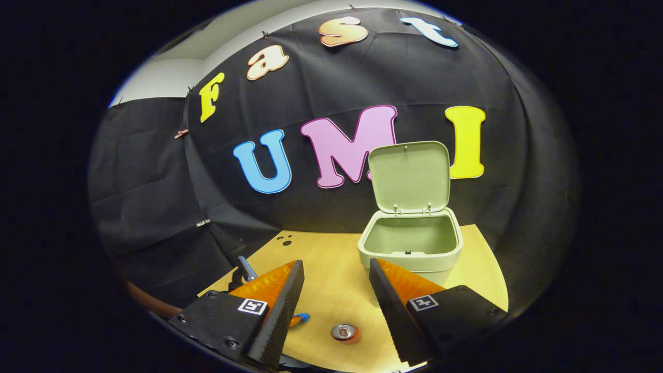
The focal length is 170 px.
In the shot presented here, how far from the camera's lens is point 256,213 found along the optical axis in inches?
36.11

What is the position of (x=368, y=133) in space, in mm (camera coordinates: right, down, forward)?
(121, -220, 508)

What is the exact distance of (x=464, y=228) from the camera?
56.0 centimetres

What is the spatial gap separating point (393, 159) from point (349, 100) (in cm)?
29.7

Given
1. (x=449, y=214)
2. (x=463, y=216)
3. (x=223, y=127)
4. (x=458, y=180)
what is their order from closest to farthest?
(x=449, y=214), (x=458, y=180), (x=463, y=216), (x=223, y=127)

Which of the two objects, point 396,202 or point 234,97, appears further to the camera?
point 234,97

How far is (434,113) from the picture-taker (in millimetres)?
396

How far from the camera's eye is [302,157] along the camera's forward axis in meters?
0.64

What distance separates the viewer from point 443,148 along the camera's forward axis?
0.28m

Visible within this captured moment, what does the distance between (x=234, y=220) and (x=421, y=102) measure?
3.789ft

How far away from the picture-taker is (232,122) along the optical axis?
63.5cm

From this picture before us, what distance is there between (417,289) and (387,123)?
1.702ft

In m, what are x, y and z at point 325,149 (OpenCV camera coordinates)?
(-0.021, -0.176, 0.587)

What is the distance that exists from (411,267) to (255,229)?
986mm

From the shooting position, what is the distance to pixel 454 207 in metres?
0.54

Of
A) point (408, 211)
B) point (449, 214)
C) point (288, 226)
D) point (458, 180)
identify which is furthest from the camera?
point (288, 226)

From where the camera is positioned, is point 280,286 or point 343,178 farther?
point 343,178

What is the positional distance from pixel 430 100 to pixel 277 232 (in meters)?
1.09

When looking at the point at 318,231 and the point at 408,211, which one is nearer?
the point at 408,211

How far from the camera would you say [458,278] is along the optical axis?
33.7 centimetres

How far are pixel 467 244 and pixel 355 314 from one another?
506mm

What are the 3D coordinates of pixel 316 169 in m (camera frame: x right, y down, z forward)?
(-0.055, -0.105, 0.644)

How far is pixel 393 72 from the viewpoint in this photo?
37.3 cm
